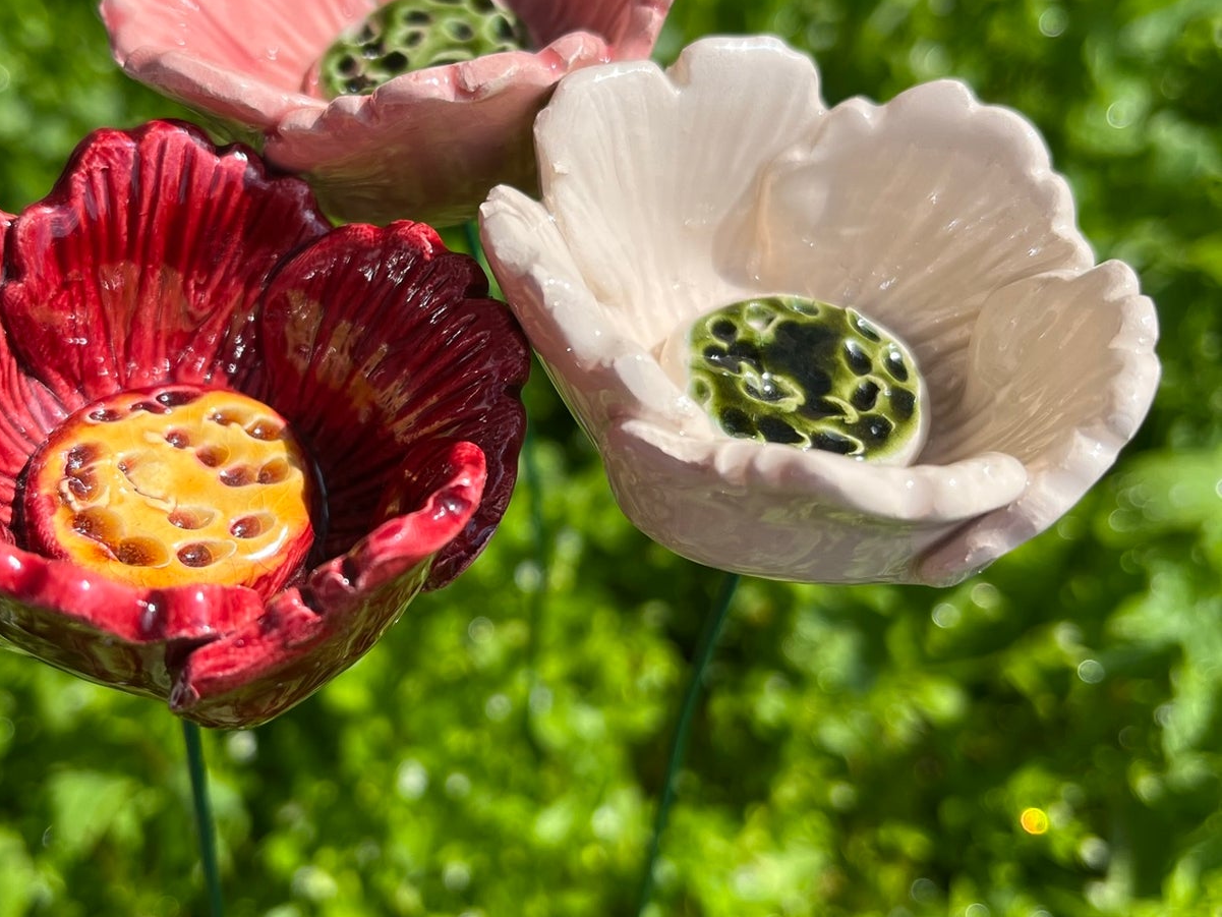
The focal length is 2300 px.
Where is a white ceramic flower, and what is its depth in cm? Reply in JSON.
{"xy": [822, 312], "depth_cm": 26.4}
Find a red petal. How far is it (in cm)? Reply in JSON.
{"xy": [54, 598], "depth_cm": 21.4}
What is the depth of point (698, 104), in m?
0.266
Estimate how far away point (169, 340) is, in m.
0.265
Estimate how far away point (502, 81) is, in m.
0.246
